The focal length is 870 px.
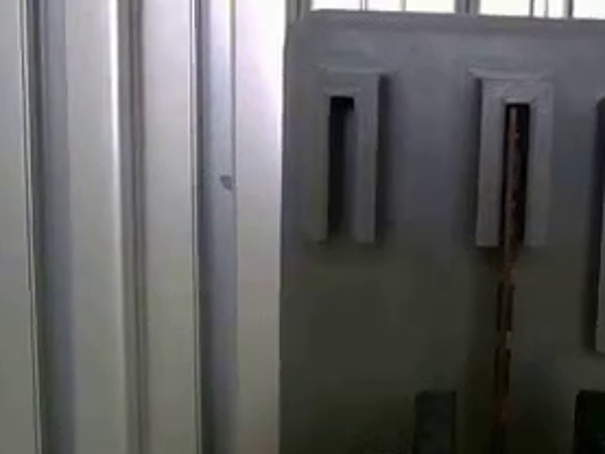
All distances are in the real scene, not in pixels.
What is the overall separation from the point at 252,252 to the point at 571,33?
9.1 centimetres

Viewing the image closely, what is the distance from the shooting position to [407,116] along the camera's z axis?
0.194 metres

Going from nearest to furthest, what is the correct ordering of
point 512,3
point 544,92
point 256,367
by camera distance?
point 544,92 < point 512,3 < point 256,367

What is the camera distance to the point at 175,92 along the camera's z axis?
0.695 ft

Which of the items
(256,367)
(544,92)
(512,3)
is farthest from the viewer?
(256,367)

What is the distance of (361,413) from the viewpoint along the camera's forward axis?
208 millimetres

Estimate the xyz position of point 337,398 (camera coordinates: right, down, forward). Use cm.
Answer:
(0.9, 4.1, 20.8)

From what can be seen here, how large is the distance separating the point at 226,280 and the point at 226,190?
22 millimetres

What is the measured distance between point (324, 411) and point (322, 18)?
0.092m

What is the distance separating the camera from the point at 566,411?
0.654 feet

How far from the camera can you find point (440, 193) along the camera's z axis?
0.643ft

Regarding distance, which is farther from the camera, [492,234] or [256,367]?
[256,367]

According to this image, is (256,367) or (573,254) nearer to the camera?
(573,254)

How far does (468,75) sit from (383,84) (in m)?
0.019

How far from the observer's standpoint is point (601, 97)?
0.186 metres

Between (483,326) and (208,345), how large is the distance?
0.068 m

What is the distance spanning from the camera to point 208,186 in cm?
21.5

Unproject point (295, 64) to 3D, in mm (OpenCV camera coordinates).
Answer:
(-1, -37, 196)

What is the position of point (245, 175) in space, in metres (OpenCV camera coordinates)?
(-0.013, -0.012, 0.211)

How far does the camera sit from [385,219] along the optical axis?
199mm

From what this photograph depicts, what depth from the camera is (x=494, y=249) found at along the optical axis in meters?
0.195

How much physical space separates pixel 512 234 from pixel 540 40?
44 millimetres

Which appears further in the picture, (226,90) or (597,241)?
(226,90)
